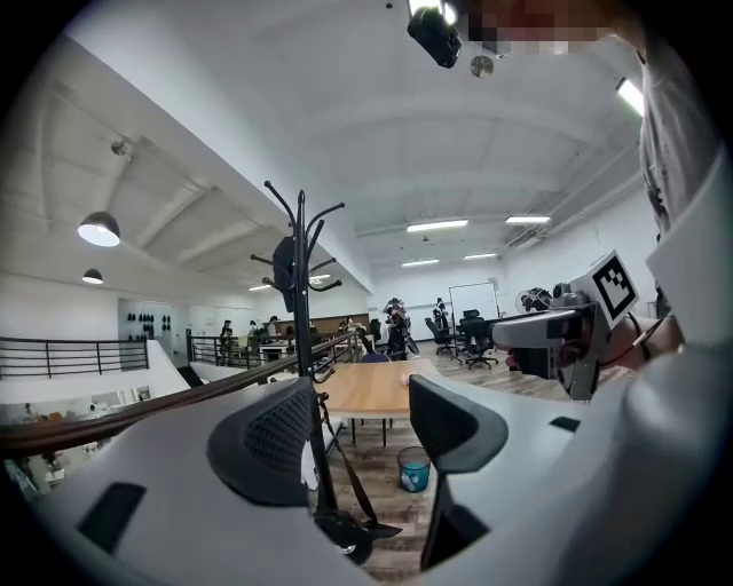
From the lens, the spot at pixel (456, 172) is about 2.582 m away.
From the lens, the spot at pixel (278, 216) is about 1.316 m away.
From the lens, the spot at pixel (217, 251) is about 3.905 m away.
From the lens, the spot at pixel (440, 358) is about 3.931 m away.
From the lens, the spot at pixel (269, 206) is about 1.162 m away.
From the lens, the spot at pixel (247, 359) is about 3.788 m away.
